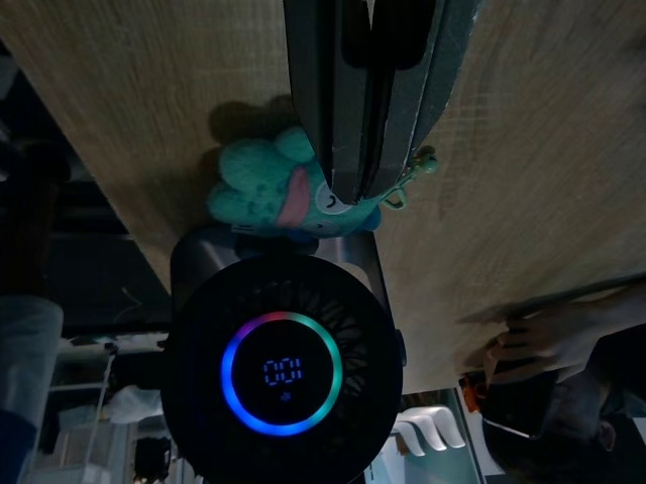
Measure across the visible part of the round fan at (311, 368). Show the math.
Real size ~ 13.7 cm
Edges: (170, 367), (401, 370)
Size in the image = sqrt((401 - 170)**2 + (370 - 367)**2) = 231 px
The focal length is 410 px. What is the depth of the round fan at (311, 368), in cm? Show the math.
Depth = focal length * real size / size in the image = 410 * 13.7 / 231 = 24.3 cm
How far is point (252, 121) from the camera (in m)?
0.219
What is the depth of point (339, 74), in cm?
6.7
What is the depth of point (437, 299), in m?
0.506
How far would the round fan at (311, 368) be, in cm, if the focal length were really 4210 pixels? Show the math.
Depth = focal length * real size / size in the image = 4210 * 13.7 / 231 = 249.7 cm
